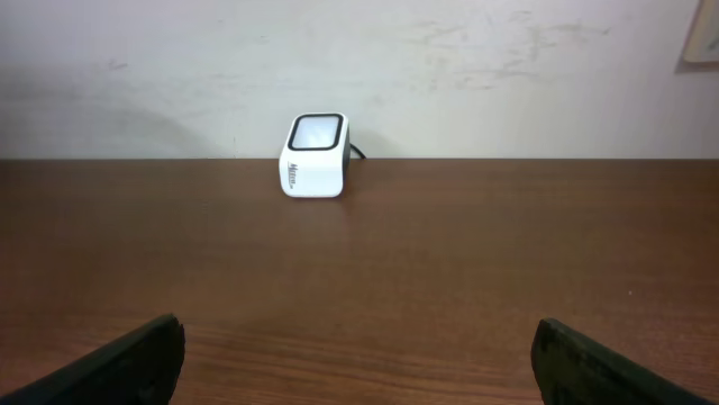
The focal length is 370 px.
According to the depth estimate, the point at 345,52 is 56.4 centimetres from the camera.
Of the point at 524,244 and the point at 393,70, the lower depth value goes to the point at 524,244.
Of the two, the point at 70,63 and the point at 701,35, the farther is the point at 70,63.
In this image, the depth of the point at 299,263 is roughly 39.9 centimetres.
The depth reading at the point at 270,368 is 28.6 centimetres.
